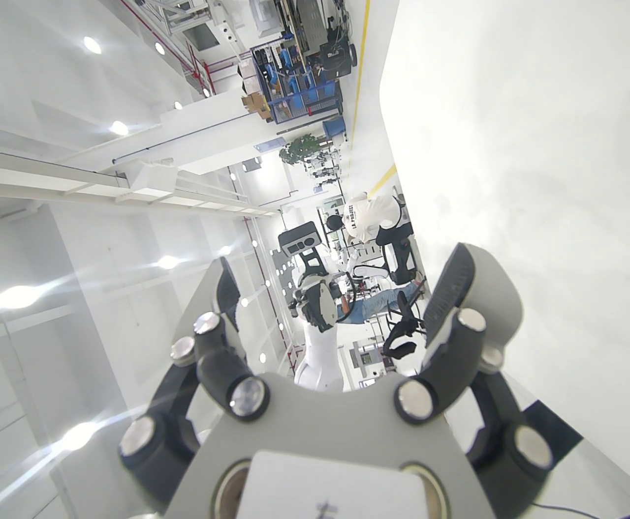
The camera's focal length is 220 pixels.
depth of the spot at <137, 323>: 3.95 meters
the spot at <150, 139> depth estimate: 4.42 meters
the spot at <129, 320> distance to camera: 3.88 meters
3D distance between the spot at <137, 323> and the spot at <129, 320>: 0.13 meters
depth to the spot at <538, 127>: 0.18 meters
the spot at <127, 342> distance from viewpoint: 3.76 meters
distance the spot at <183, 281> to the spot at <538, 127>: 5.87 meters
